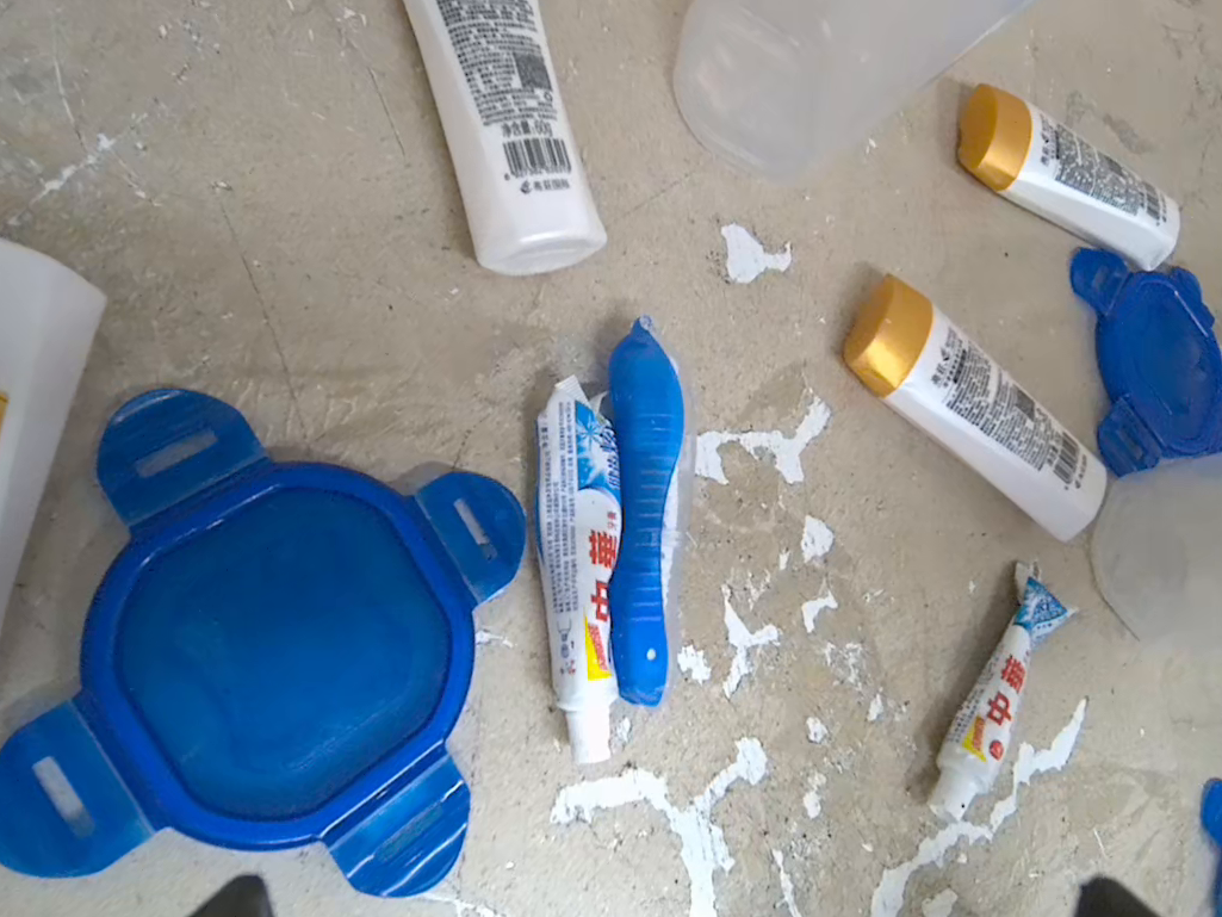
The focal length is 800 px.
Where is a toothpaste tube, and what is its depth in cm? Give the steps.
Pixel: (977, 748)
Opposite edges: (948, 820), (1045, 587)
Apparent size = sqrt((1045 - 948)^2 + (820 - 587)^2) = 252 px
Physical size ≈ 9.0 cm
Depth = focal length * physical size / apparent size = 800 * 9.0 / 252 = 28.6 cm
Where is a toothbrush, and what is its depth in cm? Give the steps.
Pixel: (643, 376)
Opposite edges: (646, 318), (650, 706)
Apparent size = sqrt((650 - 646)^2 + (706 - 318)^2) = 388 px
Physical size ≈ 10.7 cm
Depth = focal length * physical size / apparent size = 800 * 10.7 / 388 = 22.1 cm
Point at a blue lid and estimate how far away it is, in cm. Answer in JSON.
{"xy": [1167, 410], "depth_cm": 37.8}
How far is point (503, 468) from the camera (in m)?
0.234
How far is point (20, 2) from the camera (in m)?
0.197
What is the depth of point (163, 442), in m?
0.192
